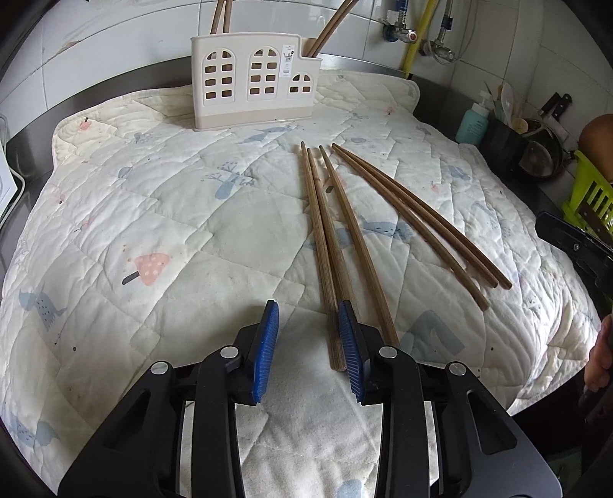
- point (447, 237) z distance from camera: 19 cm
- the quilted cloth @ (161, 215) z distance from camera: 16 cm
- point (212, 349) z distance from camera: 11 cm
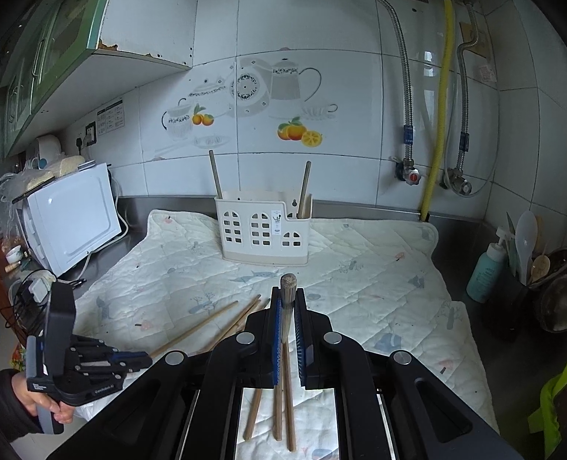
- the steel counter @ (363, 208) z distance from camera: 49 cm
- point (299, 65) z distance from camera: 40 cm
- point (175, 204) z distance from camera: 59 cm
